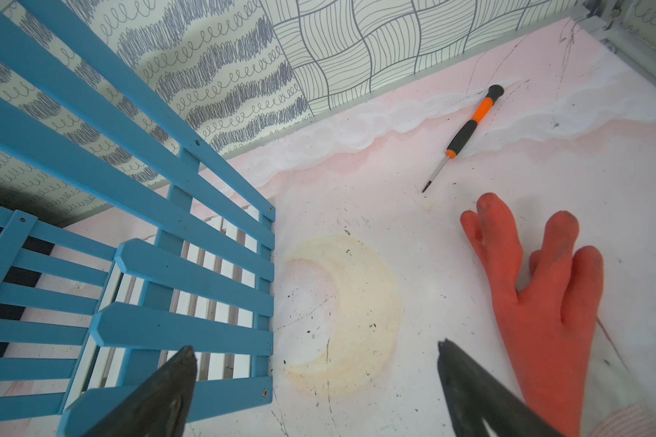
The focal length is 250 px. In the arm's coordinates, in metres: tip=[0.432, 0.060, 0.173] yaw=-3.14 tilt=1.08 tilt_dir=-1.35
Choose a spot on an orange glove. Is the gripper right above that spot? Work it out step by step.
Orange glove: pixel (538, 299)
Spot straight below the gripper: (380, 376)
Gap right in the image ≈ 0.119 m
Gap up in the image ≈ 0.042 m
Image right, in the arm's axes = (cos(yaw), sin(yaw)) = (cos(-3.14), sin(-3.14)) = (-1.000, -0.002)
Image up, in the arm's axes = (-sin(yaw), cos(yaw)) = (0.002, -1.000)
Move = gap right × image right + gap up × image up = 0.119 × (-1.000, -0.002) + 0.042 × (0.002, -1.000) = (-0.119, -0.042) m
New position = tip + move = (0.432, 0.060) + (-0.119, -0.042) = (0.313, 0.018) m
Length of the move = √((-0.119)² + (-0.042)²) = 0.126 m
Lined up (within 0.02 m)? 0.126 ≥ 0.02, so no
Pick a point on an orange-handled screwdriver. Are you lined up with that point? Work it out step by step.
Orange-handled screwdriver: pixel (466, 130)
Spot straight below the gripper: (380, 376)
Gap right in the image ≈ 0.124 m
Gap up in the image ≈ 0.215 m
Image right, in the arm's axes = (cos(yaw), sin(yaw)) = (cos(-3.14), sin(-3.14)) = (-1.000, -0.002)
Image up, in the arm's axes = (-sin(yaw), cos(yaw)) = (0.002, -1.000)
Move = gap right × image right + gap up × image up = 0.124 × (-1.000, -0.002) + 0.215 × (0.002, -1.000) = (-0.124, -0.215) m
New position = tip + move = (0.432, 0.060) + (-0.124, -0.215) = (0.308, -0.155) m
Length of the move = √((-0.124)² + (-0.215)²) = 0.248 m
Lined up (within 0.02 m)? 0.248 ≥ 0.02, so no
